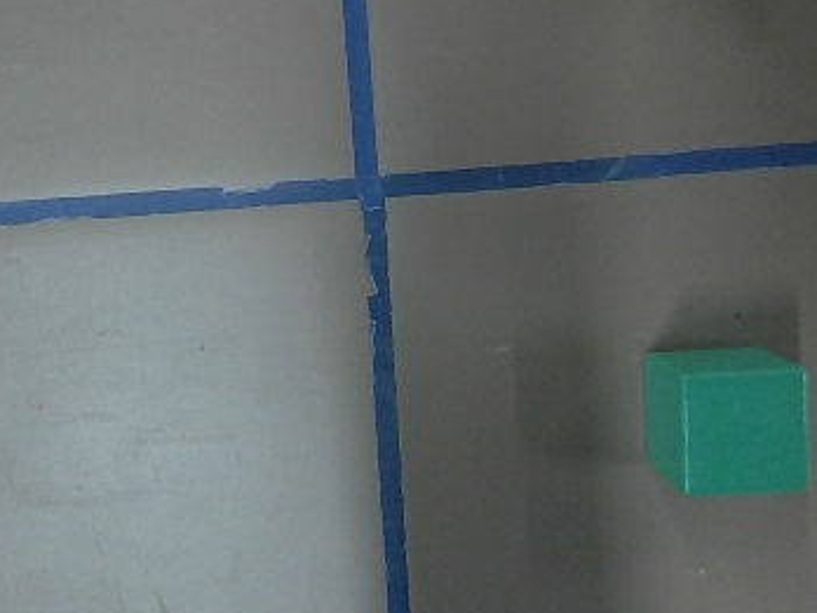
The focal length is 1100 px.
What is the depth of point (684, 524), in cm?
48.8
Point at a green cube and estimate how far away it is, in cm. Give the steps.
Location: (731, 407)
Edges: (646, 421), (808, 421)
Size in pixels = 808 - 646 = 162 px
Actual size ≈ 6.4 cm
Distance = focal length * actual size / size in pixels = 1100 * 6.4 / 162 = 43.5 cm
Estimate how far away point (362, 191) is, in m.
0.47
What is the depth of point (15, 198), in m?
0.47
